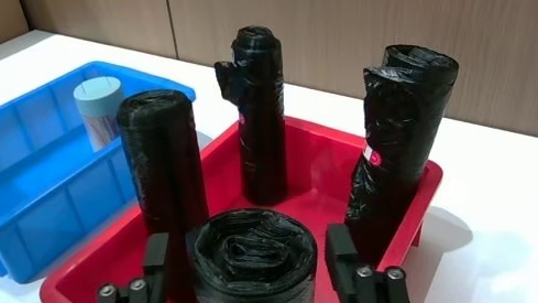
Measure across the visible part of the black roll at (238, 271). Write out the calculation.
True span ~ 4.3 cm
Edges: (194, 273), (314, 270)
Span in pixels = sqrt((314 - 194)**2 + (273 - 270)**2) = 120 px
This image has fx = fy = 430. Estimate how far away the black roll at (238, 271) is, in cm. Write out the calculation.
Depth = focal length * true span / span in pixels = 430 * 4.3 / 120 = 15.4 cm
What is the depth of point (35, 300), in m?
0.34
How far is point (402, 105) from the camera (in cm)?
27.4
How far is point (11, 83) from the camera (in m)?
0.67
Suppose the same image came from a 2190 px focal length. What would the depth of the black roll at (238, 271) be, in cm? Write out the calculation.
Depth = focal length * true span / span in pixels = 2190 * 4.3 / 120 = 78.5 cm
